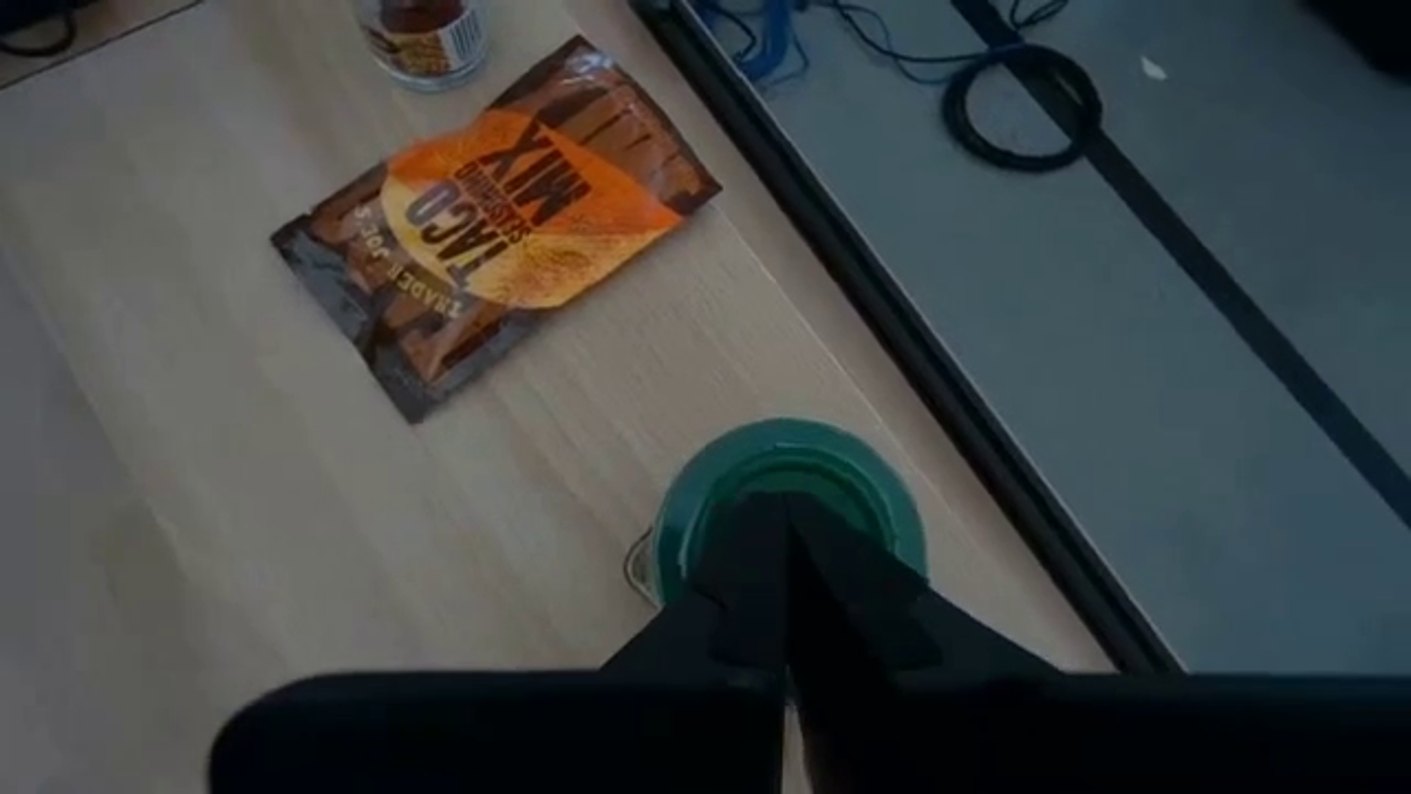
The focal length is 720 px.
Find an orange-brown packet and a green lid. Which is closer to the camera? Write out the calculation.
Orange-brown packet: pixel (501, 217), depth ≈ 22.7 cm
Green lid: pixel (796, 455), depth ≈ 12.4 cm
Comparison: 12.4 < 22.7
Answer: green lid
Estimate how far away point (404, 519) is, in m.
0.213
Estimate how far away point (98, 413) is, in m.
0.212
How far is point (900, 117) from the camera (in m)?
1.360
